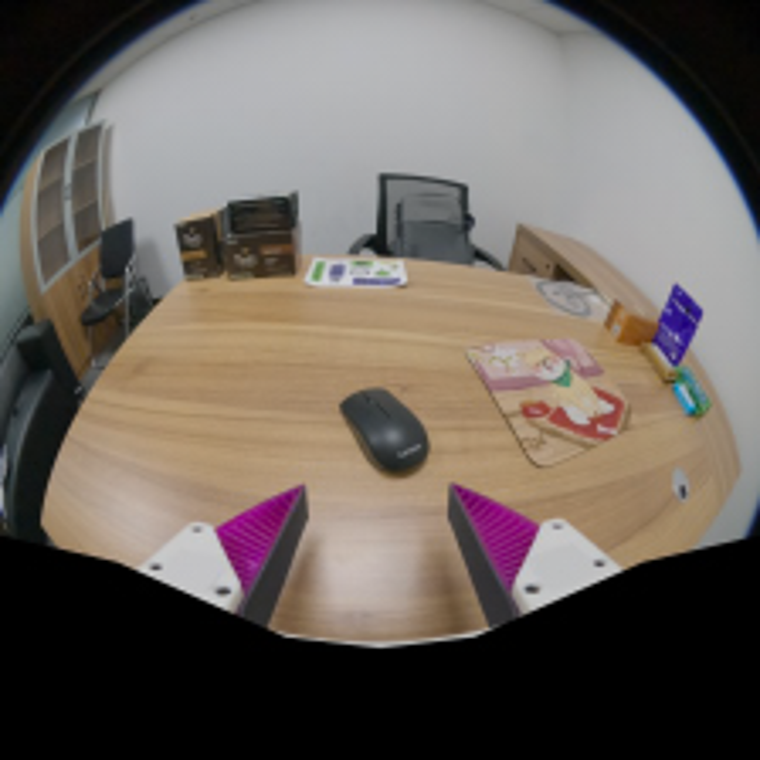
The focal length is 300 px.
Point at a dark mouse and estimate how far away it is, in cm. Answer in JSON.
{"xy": [388, 432], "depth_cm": 27.2}
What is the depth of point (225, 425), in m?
0.294
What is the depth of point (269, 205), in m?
0.455
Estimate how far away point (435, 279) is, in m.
0.585
